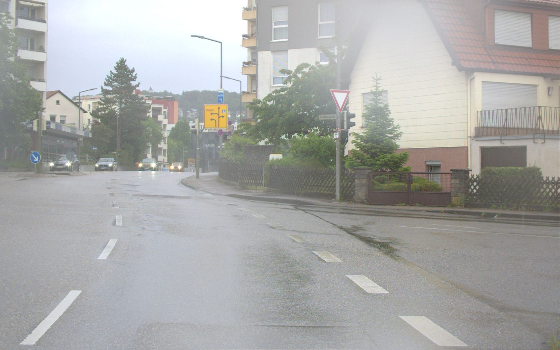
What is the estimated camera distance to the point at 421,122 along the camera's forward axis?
116 ft

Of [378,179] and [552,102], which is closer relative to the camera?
[378,179]

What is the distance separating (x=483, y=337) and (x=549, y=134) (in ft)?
72.8

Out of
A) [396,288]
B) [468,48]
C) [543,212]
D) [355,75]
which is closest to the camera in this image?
[396,288]

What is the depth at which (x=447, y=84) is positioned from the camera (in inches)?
1337

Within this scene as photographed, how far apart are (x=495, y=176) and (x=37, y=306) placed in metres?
21.3

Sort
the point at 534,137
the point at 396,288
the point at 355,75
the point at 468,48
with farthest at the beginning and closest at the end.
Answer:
the point at 355,75
the point at 468,48
the point at 534,137
the point at 396,288

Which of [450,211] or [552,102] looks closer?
[450,211]

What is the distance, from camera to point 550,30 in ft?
114

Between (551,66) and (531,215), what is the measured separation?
10.0 m

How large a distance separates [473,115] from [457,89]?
47.1 inches

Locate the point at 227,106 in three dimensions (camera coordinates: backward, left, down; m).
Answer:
(-62.40, 3.13, -4.01)

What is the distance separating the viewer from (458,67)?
33434 millimetres

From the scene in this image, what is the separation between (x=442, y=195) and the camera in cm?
2945

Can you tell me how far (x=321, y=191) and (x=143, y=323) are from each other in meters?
24.4

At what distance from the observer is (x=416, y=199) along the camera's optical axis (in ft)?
98.5

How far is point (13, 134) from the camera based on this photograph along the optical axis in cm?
7445

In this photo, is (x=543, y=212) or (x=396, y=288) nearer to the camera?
(x=396, y=288)

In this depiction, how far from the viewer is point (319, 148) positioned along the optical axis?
36367 millimetres

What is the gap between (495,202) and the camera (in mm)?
28860

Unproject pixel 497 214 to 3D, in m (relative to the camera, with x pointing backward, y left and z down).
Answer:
(-26.31, -5.77, 1.14)

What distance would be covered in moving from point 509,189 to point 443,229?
8.72 meters

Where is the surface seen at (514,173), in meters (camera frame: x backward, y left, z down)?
(-28.90, -6.84, 0.06)
